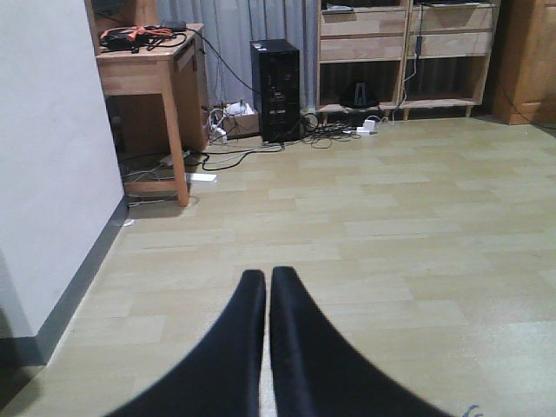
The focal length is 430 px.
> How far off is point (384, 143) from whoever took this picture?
Its depth is about 255 cm.
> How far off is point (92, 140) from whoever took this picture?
Its depth is about 172 cm.
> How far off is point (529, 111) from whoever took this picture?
Its depth is about 304 cm.
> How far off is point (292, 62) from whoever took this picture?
Its depth is about 273 cm.
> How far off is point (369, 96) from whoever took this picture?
Its depth is about 287 cm.
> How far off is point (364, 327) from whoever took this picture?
Its depth is about 124 cm.
